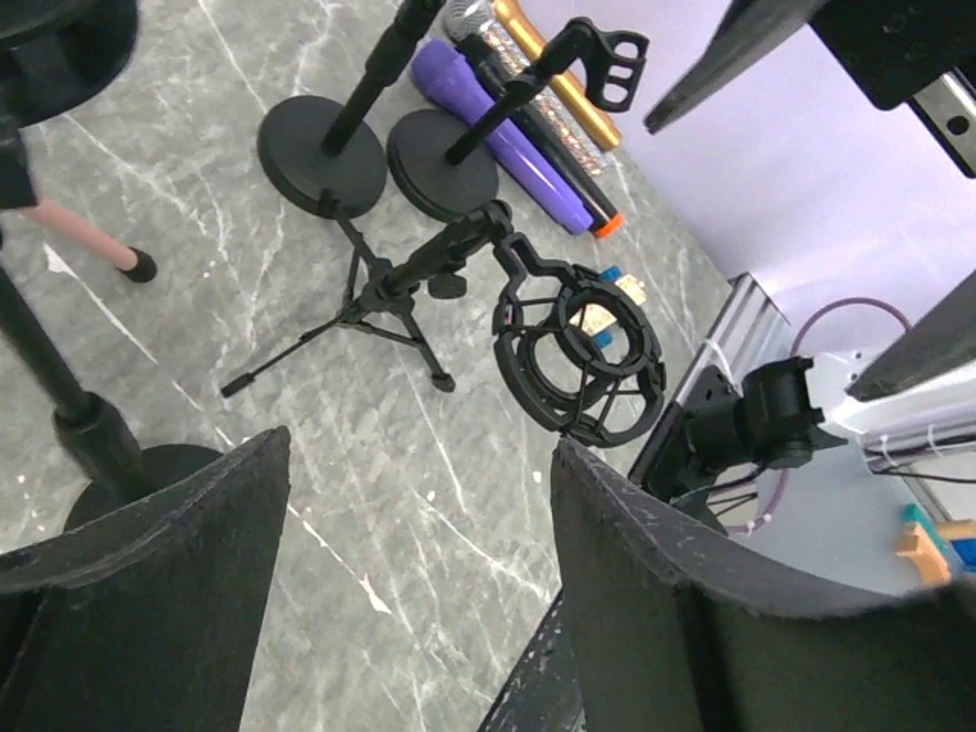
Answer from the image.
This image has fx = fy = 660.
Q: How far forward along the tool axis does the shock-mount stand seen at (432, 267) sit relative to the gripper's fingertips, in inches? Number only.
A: 7.9
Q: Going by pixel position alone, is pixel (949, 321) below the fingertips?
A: no
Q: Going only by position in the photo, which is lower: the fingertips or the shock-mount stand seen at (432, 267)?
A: the fingertips
